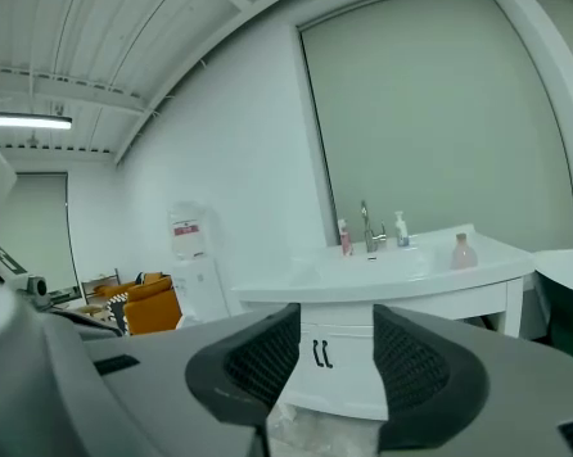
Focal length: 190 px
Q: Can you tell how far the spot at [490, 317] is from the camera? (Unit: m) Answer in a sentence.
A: The spot at [490, 317] lies at roughly 0.394 meters from the camera.
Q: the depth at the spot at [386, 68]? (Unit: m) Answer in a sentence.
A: The camera is separated from the spot at [386, 68] by 0.851 meters.
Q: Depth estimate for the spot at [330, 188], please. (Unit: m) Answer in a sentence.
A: The distance between the camera and the spot at [330, 188] comes out to 1.154 meters.
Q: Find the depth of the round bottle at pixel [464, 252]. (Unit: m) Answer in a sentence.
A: From where the picture was taken, the round bottle at pixel [464, 252] is about 0.402 meters away.
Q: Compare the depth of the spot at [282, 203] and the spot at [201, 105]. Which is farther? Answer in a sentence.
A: In this photo, of the spot at [282, 203] and the spot at [201, 105], the more distant one is the spot at [201, 105].
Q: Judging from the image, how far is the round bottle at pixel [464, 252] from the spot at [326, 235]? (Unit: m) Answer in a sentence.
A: The round bottle at pixel [464, 252] and the spot at [326, 235] are 0.726 meters apart.
